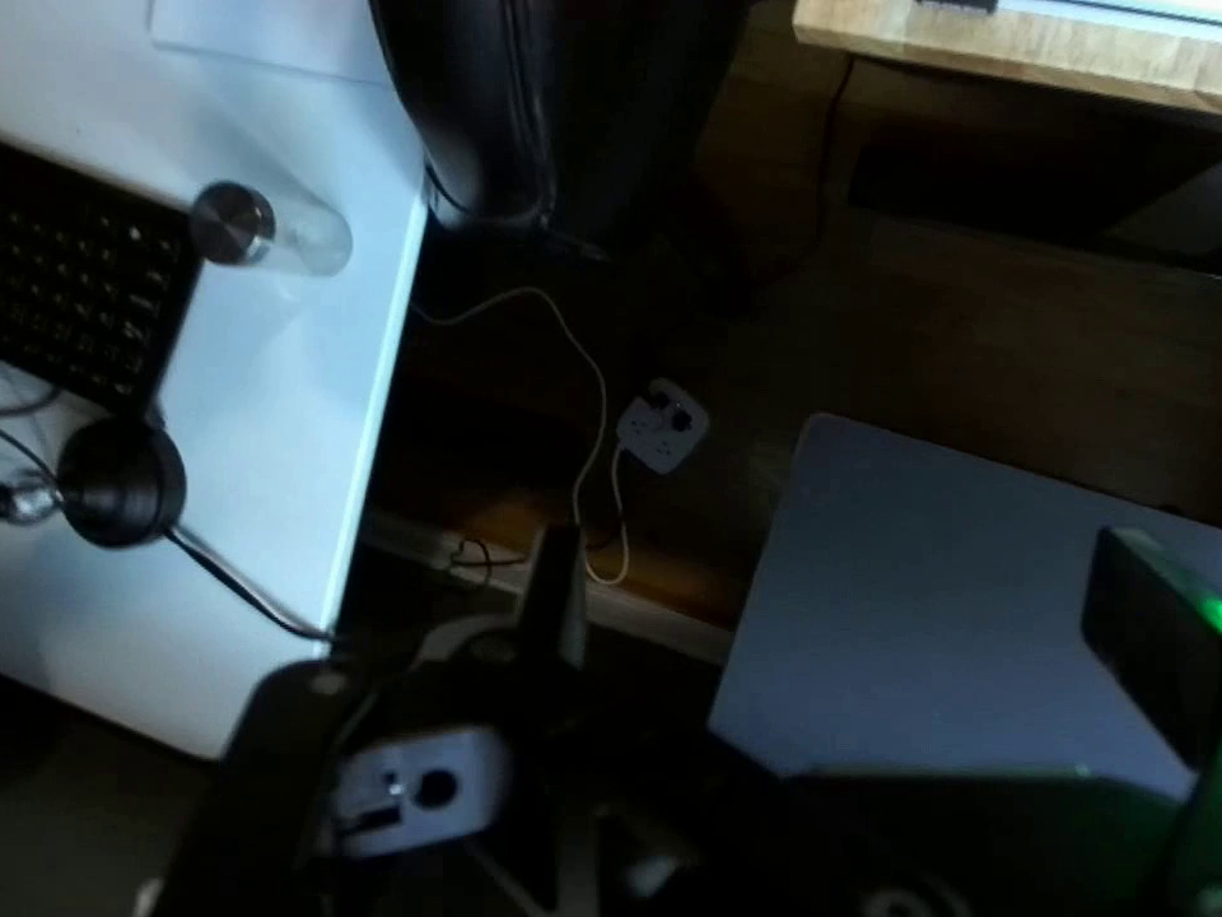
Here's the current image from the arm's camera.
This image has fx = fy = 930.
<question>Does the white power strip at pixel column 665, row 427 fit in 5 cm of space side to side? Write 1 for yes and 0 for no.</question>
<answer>0</answer>
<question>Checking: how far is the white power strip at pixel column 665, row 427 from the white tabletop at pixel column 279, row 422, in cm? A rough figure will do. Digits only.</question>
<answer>71</answer>
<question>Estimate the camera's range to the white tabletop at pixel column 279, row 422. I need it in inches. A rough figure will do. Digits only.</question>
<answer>22</answer>
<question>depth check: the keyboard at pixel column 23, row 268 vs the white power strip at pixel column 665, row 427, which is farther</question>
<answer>white power strip</answer>
